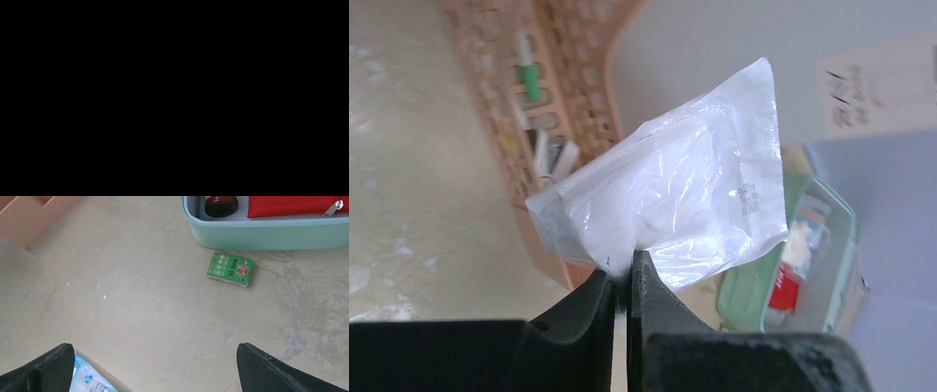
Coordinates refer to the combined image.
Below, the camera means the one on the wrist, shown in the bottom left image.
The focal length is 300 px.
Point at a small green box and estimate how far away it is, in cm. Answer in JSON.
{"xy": [231, 268], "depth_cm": 39.8}
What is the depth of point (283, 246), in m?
0.38
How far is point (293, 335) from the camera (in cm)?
38.1
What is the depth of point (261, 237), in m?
0.36
